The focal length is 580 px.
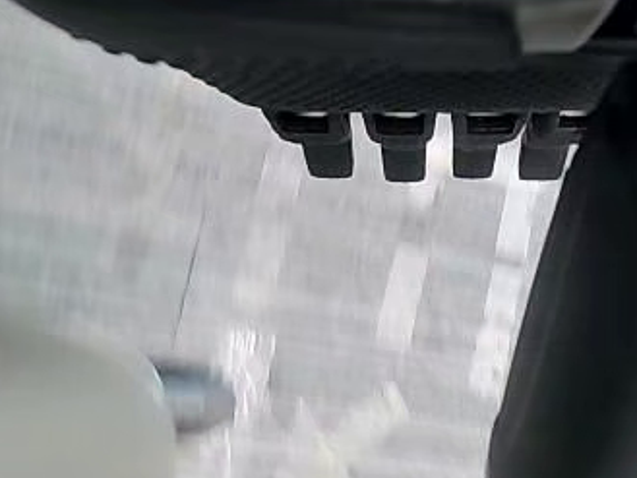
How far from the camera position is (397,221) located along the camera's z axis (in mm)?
644

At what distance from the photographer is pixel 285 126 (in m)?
0.11

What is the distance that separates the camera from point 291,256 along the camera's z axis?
0.62 metres

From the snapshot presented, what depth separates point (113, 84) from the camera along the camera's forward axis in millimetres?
626

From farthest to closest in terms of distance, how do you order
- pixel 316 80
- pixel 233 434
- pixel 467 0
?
pixel 233 434
pixel 316 80
pixel 467 0

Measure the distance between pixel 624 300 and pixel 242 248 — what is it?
0.58 metres

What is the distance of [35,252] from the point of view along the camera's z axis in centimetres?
59.0

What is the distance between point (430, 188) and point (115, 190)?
32.4cm

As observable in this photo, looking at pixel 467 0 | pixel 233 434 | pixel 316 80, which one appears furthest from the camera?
pixel 233 434

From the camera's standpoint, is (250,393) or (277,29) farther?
(250,393)

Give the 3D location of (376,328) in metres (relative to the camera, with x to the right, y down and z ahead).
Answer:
(0.064, 0.097, 0.623)

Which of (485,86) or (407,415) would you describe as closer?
(485,86)

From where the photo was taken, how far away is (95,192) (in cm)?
60.6

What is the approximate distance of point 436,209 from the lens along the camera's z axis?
65.2 cm

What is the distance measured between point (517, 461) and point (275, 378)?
556mm

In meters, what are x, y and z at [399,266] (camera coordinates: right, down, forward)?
(0.092, 0.030, 0.637)

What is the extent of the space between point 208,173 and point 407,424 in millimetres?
337

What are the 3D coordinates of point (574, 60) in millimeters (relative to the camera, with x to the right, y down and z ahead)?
(24, -17, 52)

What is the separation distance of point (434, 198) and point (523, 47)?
614mm

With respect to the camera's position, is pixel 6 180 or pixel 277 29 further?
pixel 6 180

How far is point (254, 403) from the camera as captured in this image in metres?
0.60

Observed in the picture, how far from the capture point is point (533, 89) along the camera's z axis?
0.212 feet

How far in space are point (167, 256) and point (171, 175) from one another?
0.08 metres
